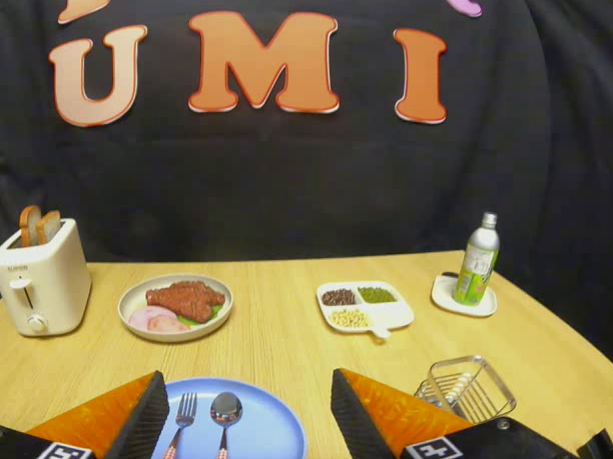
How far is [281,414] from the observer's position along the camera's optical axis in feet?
0.955

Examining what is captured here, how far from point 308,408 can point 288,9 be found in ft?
3.017

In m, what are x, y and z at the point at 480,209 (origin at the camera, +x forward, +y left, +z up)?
(0.913, -0.543, 0.075)

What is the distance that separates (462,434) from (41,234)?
0.549 metres

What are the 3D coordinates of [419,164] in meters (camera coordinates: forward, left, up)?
(0.829, -0.306, 0.198)

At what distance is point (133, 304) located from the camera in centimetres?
48.7

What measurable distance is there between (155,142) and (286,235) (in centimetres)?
41.9

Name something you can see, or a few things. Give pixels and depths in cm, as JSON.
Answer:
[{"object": "dish", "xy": [174, 306], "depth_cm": 48.3}, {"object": "white toaster", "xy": [41, 279], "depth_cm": 34.0}, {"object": "white coaster", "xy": [447, 296], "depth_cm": 58.9}, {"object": "blue plate", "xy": [265, 449], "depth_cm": 25.1}, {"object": "table", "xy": [280, 343], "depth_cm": 44.9}]

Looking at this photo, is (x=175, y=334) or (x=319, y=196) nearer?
(x=175, y=334)

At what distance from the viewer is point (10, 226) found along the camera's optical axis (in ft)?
2.155

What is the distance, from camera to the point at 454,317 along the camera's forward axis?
1.729 feet

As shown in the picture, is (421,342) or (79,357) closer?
(79,357)

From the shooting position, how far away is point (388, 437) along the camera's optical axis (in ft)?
0.266

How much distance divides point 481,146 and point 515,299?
0.522 meters

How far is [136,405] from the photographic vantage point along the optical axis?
0.308ft

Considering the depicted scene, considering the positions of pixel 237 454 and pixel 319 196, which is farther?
pixel 319 196

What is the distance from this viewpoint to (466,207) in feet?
2.962

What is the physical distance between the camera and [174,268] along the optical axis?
0.677 metres
